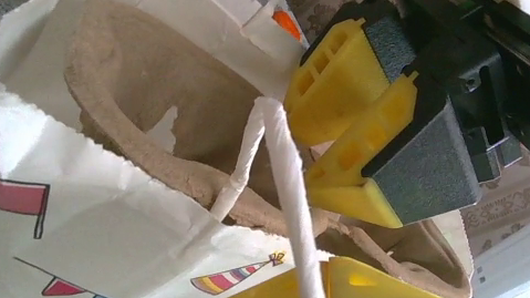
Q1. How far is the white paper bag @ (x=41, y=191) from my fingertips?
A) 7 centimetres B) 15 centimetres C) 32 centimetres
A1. A) 7 centimetres

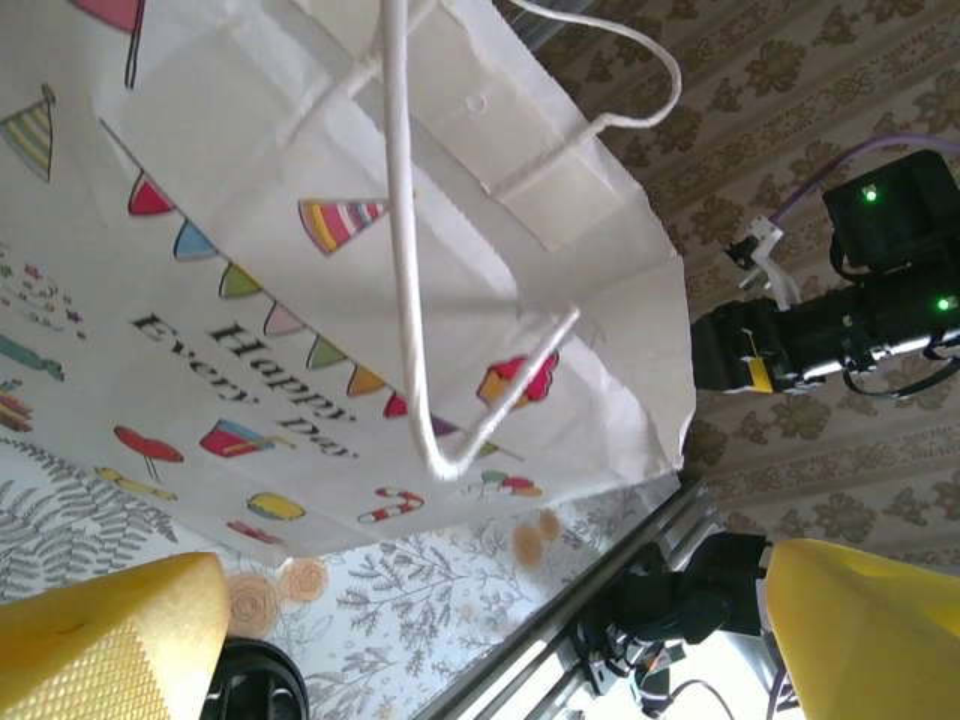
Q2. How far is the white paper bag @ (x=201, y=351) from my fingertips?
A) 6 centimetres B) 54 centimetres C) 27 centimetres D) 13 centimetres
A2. D) 13 centimetres

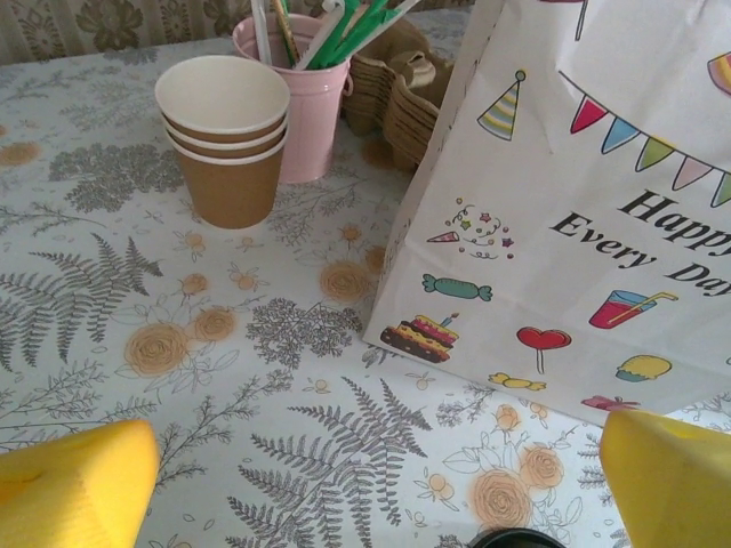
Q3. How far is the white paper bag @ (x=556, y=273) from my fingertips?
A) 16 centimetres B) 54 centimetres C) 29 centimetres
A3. A) 16 centimetres

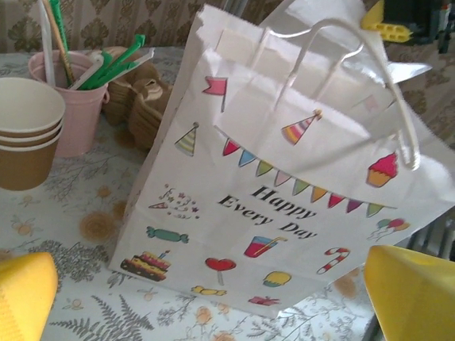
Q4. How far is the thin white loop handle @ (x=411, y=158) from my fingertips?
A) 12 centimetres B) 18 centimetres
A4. B) 18 centimetres

